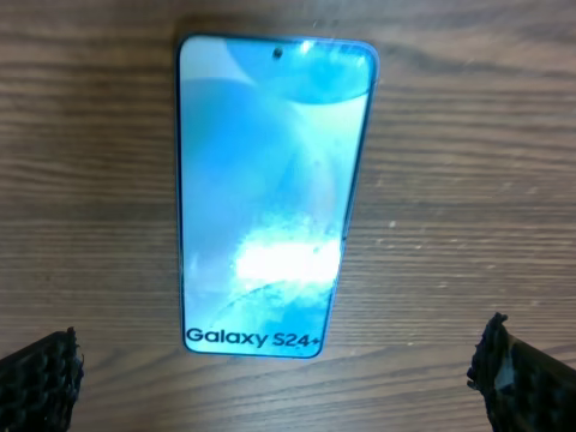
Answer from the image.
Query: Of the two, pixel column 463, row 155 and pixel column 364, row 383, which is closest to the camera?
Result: Pixel column 463, row 155.
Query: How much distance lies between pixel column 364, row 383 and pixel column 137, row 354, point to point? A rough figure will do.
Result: 0.14 m.
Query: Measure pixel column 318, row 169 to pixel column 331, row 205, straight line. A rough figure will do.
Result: 0.02 m.
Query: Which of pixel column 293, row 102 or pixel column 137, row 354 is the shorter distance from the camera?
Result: Pixel column 293, row 102.
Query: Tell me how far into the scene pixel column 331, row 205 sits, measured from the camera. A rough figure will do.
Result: 0.17 m.
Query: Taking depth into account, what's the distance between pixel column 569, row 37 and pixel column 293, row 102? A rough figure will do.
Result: 0.11 m.
